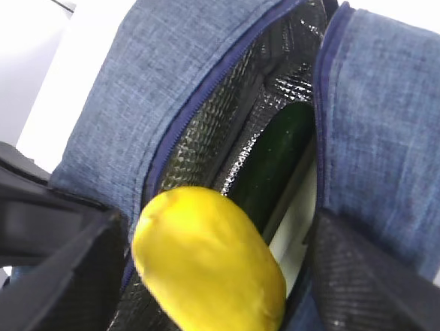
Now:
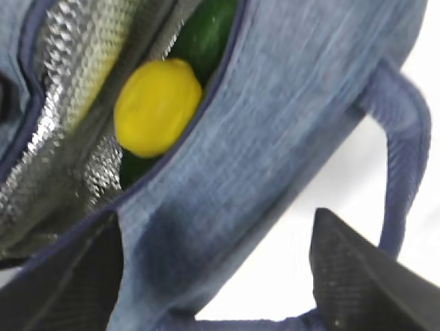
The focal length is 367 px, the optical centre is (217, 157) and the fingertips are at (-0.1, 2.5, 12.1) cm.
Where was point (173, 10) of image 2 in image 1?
[246, 126]
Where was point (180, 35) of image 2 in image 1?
[255, 145]
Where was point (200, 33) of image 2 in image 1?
[275, 146]
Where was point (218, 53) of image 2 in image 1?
[293, 163]
